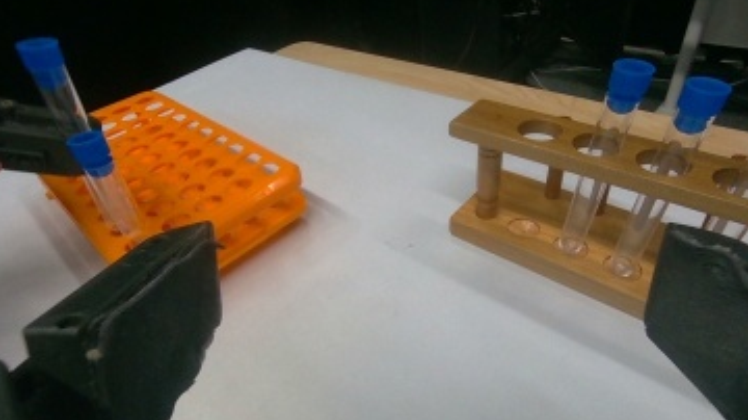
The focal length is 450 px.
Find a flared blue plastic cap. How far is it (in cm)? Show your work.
Pixel: (88, 146)
Opposite edges: (82, 134), (103, 175)
Apparent size = √((103 − 82)² + (175 − 134)²) = 46 px
Real size ≈ 2.1 cm
Depth = focal length × real size / apparent size = 450 × 2.1 / 46 = 20.5 cm
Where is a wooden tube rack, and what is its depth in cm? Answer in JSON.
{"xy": [508, 221], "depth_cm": 28.9}
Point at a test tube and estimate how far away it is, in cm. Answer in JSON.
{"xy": [632, 71], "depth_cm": 18.8}
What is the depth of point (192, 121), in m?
0.38
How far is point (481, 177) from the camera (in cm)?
27.5
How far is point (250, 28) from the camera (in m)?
1.39
